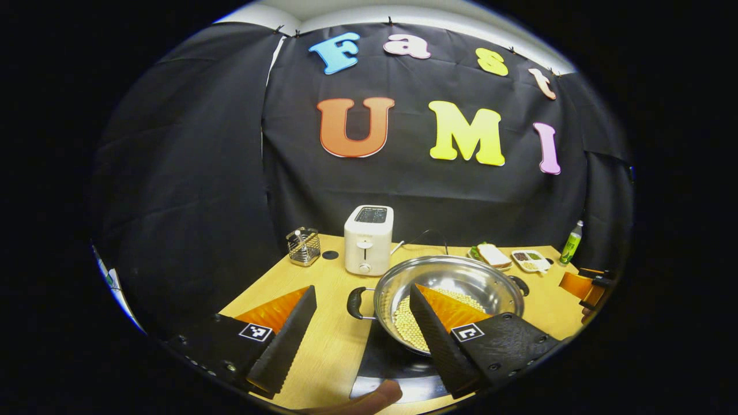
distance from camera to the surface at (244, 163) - 63.6 cm
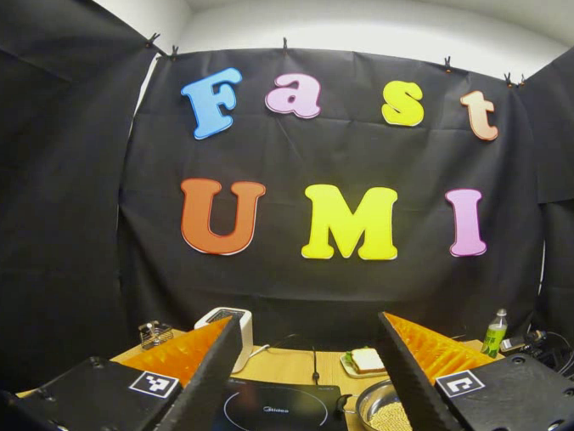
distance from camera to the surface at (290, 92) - 104.1 cm
